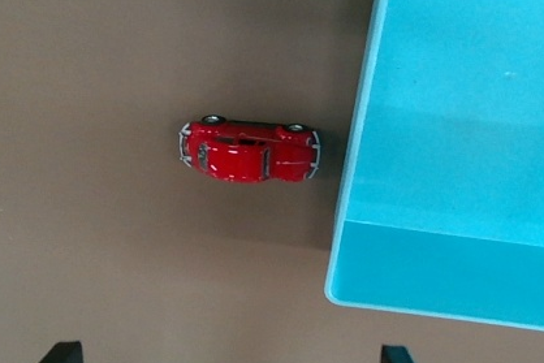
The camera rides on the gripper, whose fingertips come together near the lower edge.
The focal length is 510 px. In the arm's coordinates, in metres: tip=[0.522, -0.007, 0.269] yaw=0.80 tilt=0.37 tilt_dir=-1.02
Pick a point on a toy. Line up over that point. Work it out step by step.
Toy: at (228, 150)
Spot straight below the gripper: (284, 96)
Error right in the picture: about -0.041 m
Error up in the picture: about -0.033 m
Picture right, in the arm's axes = (cos(yaw), sin(yaw)) = (cos(0.80), sin(0.80)) = (0.697, 0.717)
Picture up, in the arm's axes = (-sin(yaw), cos(yaw)) = (-0.717, 0.697)
Move = error right * picture right + error up * picture up = -0.041 * (0.697, 0.717) + (-0.033) * (-0.717, 0.697) = (-0.005, -0.052) m
Target = tip + move = (0.522, -0.007) + (-0.005, -0.052) = (0.517, -0.059) m
Length of the move = sqrt((-0.005)^2 + (-0.052)^2) = 0.052 m
Lined up before the move (within 0.02 m)? 0.052 >= 0.02, so no
